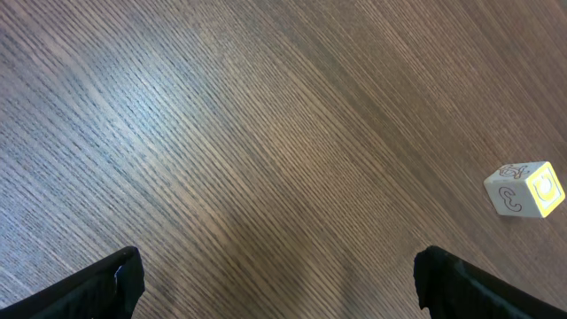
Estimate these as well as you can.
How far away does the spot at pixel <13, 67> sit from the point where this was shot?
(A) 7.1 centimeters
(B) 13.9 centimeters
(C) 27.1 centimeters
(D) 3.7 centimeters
(B)
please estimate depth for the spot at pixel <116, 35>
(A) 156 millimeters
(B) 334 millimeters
(A)
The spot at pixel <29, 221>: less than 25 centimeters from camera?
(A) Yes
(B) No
(A)
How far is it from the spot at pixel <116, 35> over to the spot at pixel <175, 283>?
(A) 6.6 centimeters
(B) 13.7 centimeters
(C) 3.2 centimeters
(B)
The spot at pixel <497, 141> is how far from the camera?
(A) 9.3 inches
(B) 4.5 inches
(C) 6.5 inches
(A)
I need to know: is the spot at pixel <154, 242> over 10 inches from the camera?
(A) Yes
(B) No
(B)
